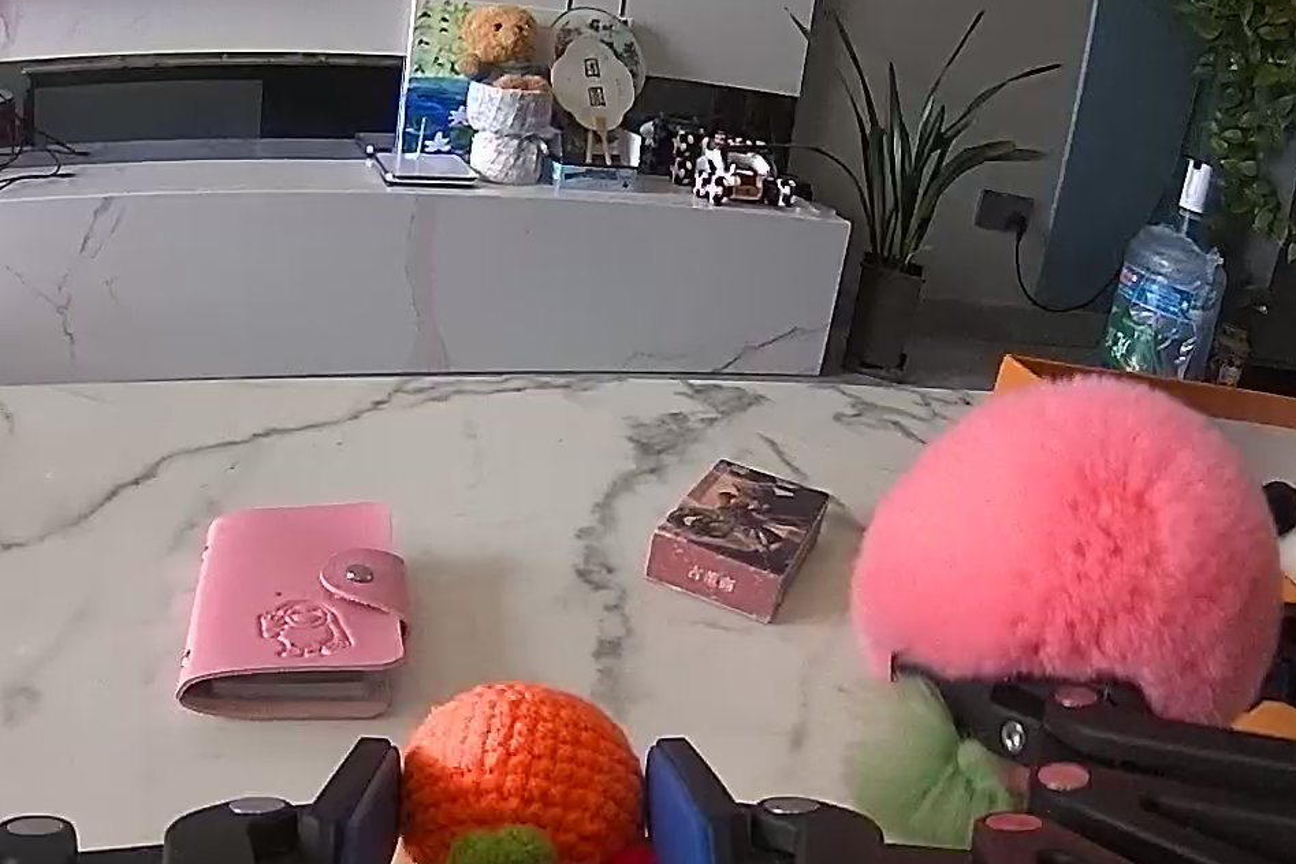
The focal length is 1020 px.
Measuring x from the photo's centre, increasing to the right, is the pink plush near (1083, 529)'s horizontal error negative or positive? -> positive
After rotating the image 180 degrees, would the orange crocheted fruit near (506, 752) be shown lower than the pink plush? -> no
If the pink plush were stacked directly on top of the orange crocheted fruit near (506, 752), which way would the pink plush have to shift sideways in the image: left or right? -> left
To bring the pink card holder near (301, 603) to the middle of the view, should the image content be dragged left or right? -> right
